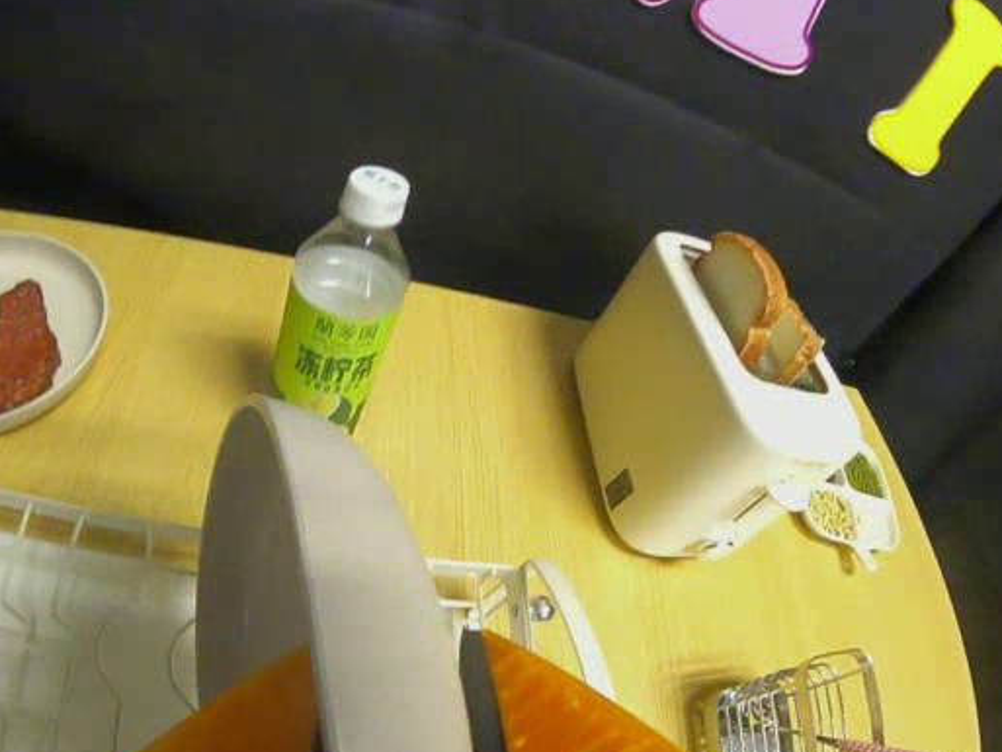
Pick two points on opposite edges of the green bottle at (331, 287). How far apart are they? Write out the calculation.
Real size ≈ 5.6 cm
Opposite edges: (291, 274), (397, 309)
Size in pixels = sqrt((397 - 291)^2 + (309 - 274)^2) = 112 px
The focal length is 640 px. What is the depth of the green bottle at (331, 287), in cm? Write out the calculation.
Distance = focal length * real size / size in pixels = 640 * 5.6 / 112 = 32.0 cm
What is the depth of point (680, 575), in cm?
41.9
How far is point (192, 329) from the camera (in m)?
0.446
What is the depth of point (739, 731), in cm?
31.7
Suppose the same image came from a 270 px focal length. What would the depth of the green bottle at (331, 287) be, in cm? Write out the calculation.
Distance = focal length * real size / size in pixels = 270 * 5.6 / 112 = 13.5 cm
